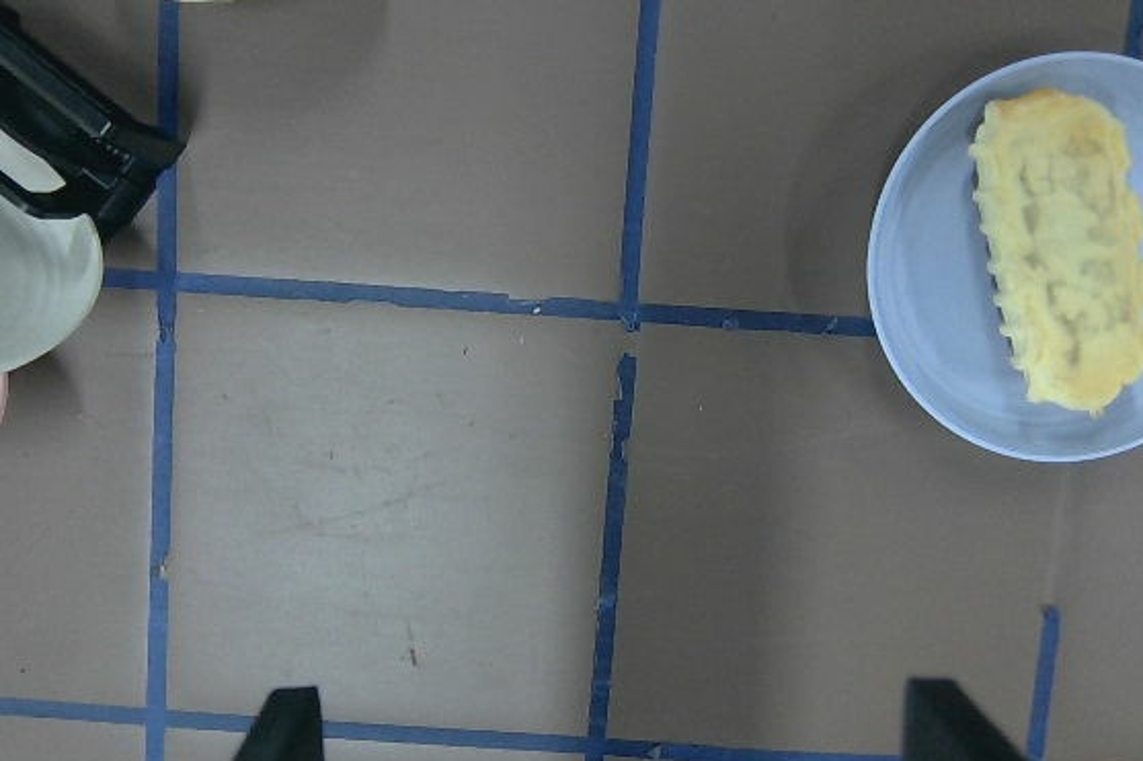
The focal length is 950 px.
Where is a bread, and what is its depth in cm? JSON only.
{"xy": [1061, 208], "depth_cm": 43.8}
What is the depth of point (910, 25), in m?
0.475
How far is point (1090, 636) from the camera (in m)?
0.514
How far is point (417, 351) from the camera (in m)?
0.496
